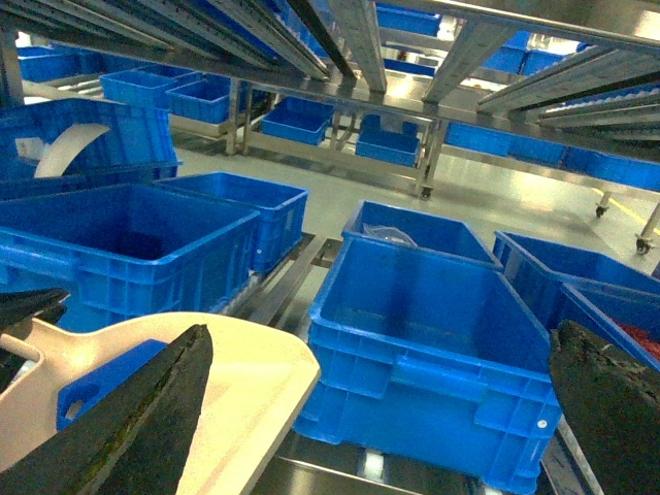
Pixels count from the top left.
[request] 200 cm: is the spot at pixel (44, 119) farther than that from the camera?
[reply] no
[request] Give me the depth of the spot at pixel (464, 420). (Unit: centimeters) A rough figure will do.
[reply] approx. 48 cm
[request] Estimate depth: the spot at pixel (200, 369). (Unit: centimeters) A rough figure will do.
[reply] approx. 9 cm
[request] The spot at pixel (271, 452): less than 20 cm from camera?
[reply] no
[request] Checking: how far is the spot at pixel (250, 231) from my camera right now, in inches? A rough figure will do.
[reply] approx. 34 in
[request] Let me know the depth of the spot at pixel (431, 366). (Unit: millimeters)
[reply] approx. 463 mm
